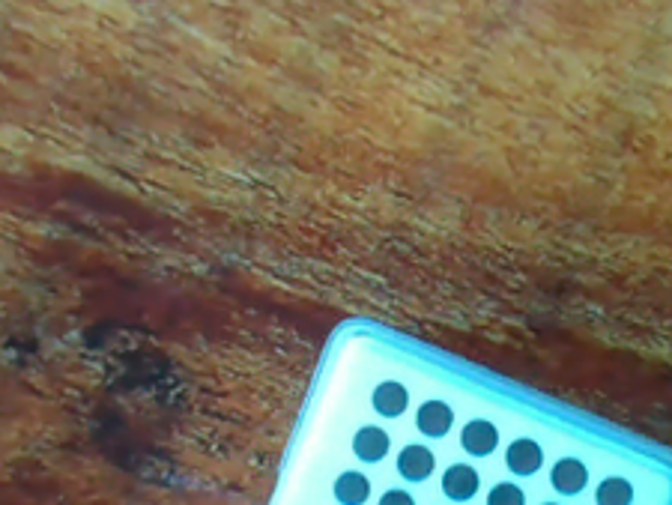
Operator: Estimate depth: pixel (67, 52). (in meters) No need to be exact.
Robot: 0.35 meters
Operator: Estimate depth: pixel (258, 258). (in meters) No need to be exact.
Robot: 0.35 meters
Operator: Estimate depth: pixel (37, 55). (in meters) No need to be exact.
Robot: 0.35 meters
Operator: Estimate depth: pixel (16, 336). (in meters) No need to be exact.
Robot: 0.35 meters
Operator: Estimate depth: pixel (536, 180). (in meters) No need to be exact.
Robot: 0.34 meters
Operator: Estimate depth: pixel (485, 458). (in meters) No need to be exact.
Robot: 0.28 meters
